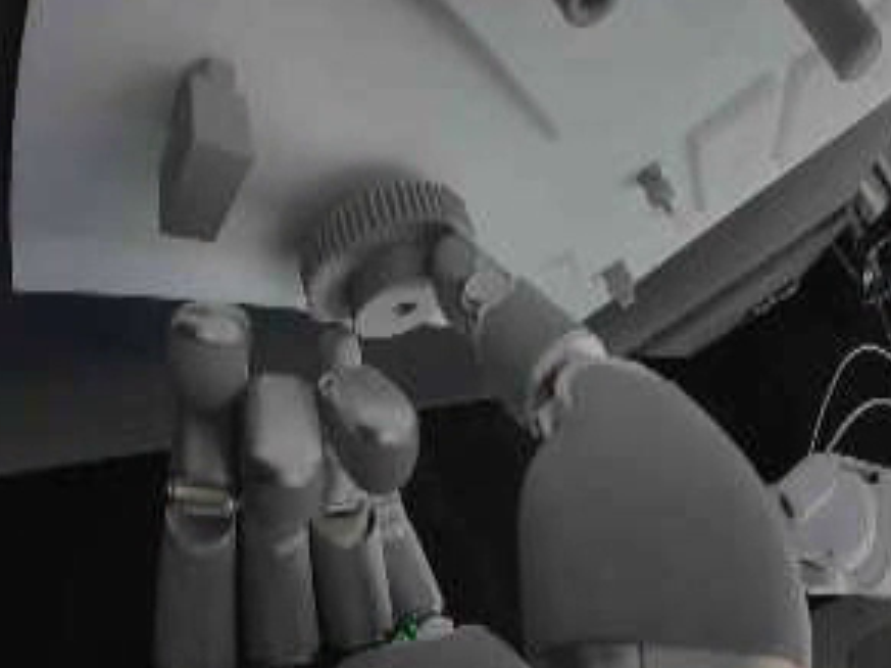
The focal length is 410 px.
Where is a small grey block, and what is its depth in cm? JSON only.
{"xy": [206, 157], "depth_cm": 6.0}
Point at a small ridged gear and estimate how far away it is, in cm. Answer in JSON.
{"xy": [390, 212], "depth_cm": 11.2}
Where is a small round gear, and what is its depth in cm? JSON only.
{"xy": [365, 265], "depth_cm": 12.4}
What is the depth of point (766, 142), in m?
0.19
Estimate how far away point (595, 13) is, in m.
0.06
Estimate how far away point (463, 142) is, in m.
0.12
